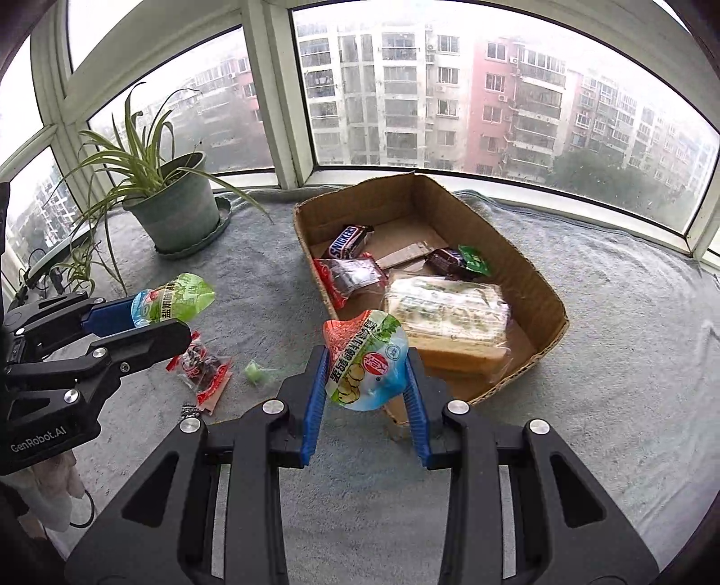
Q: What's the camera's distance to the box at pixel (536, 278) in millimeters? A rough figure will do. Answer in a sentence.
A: The camera is 208 mm from the box at pixel (536, 278).
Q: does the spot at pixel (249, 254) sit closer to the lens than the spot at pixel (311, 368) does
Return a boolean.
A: false
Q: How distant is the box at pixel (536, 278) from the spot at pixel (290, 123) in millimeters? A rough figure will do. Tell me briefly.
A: Around 374 mm.
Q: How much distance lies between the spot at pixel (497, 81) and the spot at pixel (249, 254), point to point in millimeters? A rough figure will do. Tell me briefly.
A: Close to 416 mm.
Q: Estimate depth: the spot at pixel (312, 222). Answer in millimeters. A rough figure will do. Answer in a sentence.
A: I'd estimate 315 mm.
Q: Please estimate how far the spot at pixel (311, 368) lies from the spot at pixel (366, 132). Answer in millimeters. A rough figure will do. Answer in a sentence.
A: I get 387 mm.
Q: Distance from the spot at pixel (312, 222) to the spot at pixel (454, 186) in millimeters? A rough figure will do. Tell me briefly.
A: About 221 mm.
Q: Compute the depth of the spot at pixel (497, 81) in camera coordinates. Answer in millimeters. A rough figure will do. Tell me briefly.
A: Estimated at 269 mm.
